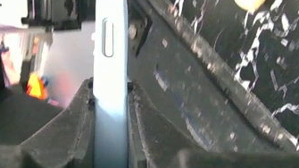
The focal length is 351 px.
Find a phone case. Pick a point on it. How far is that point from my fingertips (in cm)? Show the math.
Where the fingertips would meet: pixel (113, 87), depth ≈ 14.9 cm
Phone case: pixel (109, 2), depth ≈ 14.0 cm
Ahead = object depth - fingertip depth = 14.0 - 14.9 = -0.9 cm
Right of the fingertips ≈ -0.1 cm
Down from the fingertips ≈ -3.5 cm
Total distance = √(ahead² + right² + down²) = √((-0.9)² + (-0.1)² + (-3.5)²) = 3.6 cm
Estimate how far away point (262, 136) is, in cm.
33.1
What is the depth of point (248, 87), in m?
0.340
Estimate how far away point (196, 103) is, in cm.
41.6
